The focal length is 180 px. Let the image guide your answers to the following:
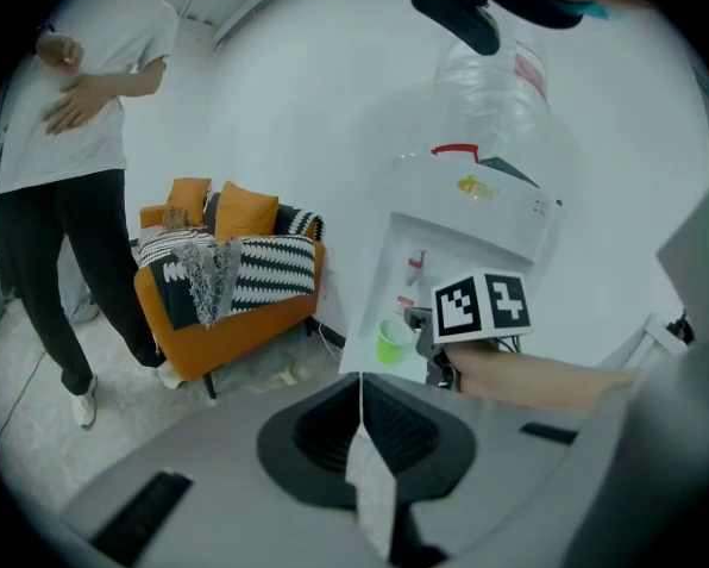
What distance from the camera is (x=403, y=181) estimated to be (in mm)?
261

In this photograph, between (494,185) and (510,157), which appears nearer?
(494,185)

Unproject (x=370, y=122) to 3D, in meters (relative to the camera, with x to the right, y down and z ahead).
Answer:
(0.054, -0.609, 0.540)

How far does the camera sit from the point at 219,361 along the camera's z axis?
0.531m

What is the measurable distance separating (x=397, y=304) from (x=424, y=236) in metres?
0.147

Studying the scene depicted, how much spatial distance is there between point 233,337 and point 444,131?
81.6 cm

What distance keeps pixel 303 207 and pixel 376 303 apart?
0.670 meters

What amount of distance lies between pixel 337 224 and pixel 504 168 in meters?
0.633

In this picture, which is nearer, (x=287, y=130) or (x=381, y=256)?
(x=381, y=256)

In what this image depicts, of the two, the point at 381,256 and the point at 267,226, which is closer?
the point at 381,256

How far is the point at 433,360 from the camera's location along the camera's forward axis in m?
0.178

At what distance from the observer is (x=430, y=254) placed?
304mm

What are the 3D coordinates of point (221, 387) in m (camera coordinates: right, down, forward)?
(-0.554, 0.426, 0.590)

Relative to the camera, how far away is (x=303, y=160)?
2.431 ft

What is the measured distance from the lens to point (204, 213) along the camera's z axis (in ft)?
4.275

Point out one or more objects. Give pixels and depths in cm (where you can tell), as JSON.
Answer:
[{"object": "white shirt", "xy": [73, 160]}, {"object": "cup", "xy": [393, 343]}, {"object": "white tea bag", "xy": [370, 490]}, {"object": "orange sofa", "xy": [236, 343], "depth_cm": 56.6}]

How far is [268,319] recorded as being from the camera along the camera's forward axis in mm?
655

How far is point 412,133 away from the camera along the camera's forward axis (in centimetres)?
48.6
